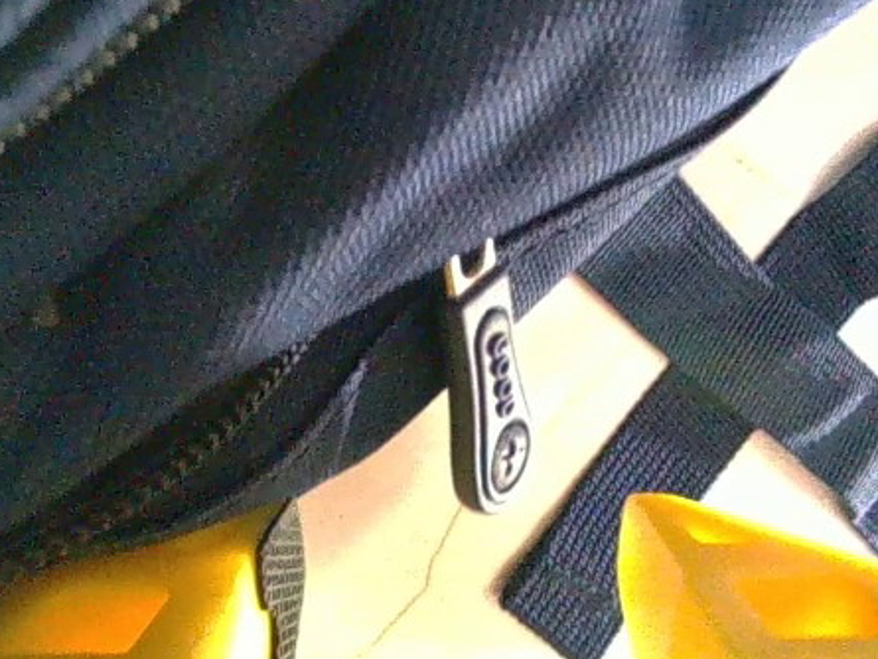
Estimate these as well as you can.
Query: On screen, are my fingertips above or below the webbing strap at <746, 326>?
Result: below
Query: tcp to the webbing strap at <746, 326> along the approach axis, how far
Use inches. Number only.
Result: 2.2
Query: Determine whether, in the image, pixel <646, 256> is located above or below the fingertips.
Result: above
